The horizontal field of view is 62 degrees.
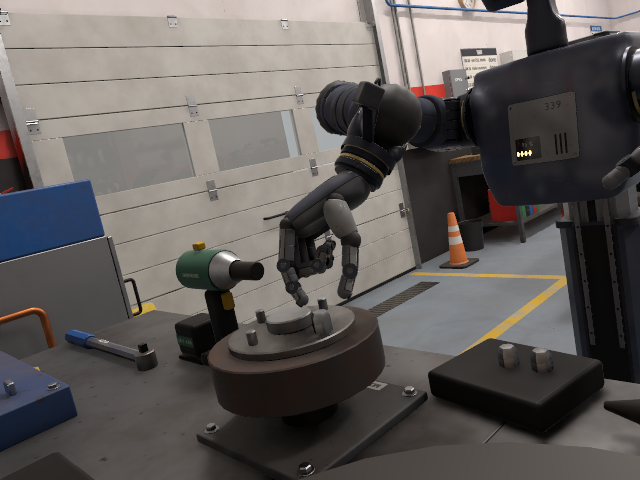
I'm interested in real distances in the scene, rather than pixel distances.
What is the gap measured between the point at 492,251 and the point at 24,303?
13.455ft

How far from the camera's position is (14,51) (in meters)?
2.628

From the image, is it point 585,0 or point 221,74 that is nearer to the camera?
point 221,74

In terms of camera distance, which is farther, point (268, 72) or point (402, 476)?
point (268, 72)

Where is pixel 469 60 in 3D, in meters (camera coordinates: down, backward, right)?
(-1.871, -5.585, 1.558)

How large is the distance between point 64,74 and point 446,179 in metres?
3.578

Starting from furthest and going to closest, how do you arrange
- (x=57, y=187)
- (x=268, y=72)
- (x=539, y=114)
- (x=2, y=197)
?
(x=268, y=72)
(x=57, y=187)
(x=2, y=197)
(x=539, y=114)

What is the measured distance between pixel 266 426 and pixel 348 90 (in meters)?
0.445

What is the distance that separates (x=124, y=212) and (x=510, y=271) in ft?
9.290

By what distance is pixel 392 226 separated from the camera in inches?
180.29

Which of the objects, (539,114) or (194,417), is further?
(539,114)

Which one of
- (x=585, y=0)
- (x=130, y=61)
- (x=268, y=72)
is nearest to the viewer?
(x=130, y=61)

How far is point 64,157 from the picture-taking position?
2.775 m

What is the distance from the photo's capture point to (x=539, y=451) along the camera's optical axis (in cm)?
15.8

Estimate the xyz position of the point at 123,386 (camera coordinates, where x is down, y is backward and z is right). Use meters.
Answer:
(0.242, -0.886, -0.325)

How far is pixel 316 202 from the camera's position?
58.3 cm

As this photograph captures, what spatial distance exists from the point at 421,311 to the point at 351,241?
10.387ft

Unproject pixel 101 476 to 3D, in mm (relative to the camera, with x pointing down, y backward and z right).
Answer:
(270, -612, -250)

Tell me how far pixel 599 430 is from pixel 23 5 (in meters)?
3.142

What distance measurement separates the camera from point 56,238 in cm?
164.0

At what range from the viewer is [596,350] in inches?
46.60

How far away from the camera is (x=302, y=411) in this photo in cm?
53.1

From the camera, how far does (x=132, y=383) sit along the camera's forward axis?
89.2 centimetres
